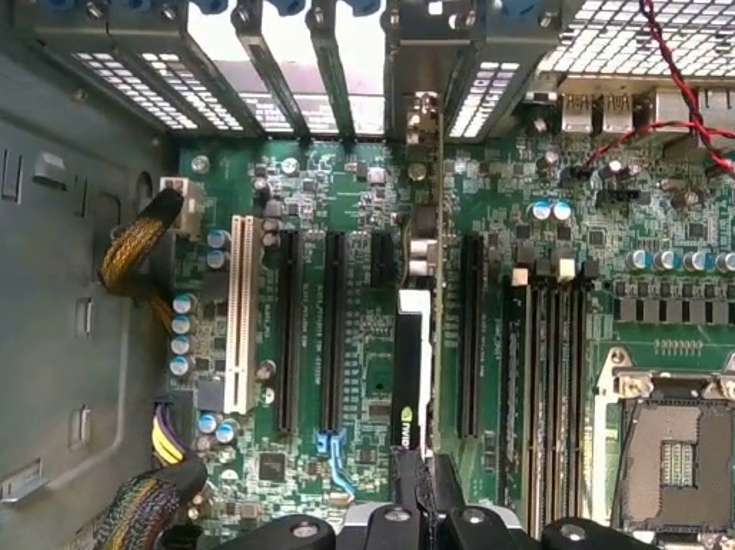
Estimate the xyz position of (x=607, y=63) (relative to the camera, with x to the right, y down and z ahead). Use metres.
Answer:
(0.092, -0.081, 0.211)

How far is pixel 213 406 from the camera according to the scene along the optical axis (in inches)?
9.97

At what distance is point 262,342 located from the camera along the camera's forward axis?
0.257 m

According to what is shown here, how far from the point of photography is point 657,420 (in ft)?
0.819

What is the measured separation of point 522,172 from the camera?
0.255m

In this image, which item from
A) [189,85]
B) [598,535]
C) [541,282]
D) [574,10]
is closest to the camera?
[598,535]

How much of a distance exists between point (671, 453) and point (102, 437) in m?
0.240

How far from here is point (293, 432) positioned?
254 millimetres

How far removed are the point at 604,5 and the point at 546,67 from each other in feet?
0.161

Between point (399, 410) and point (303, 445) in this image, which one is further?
point (303, 445)

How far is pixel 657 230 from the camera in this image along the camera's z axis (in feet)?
0.831

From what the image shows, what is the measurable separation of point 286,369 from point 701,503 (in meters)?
0.194

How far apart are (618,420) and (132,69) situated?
0.787ft

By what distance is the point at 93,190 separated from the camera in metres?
0.204

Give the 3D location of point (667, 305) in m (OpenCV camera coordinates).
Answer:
(0.134, 0.013, 0.248)

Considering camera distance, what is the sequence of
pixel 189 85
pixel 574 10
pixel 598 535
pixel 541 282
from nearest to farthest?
pixel 598 535
pixel 574 10
pixel 189 85
pixel 541 282

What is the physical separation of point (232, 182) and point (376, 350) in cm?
10.2

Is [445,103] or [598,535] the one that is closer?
[598,535]

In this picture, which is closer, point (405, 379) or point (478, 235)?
point (405, 379)

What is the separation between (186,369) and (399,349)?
10.9 centimetres

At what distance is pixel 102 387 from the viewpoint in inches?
8.54

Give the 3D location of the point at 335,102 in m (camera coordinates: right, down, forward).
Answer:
(-0.012, -0.065, 0.210)

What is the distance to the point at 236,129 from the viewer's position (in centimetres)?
24.4
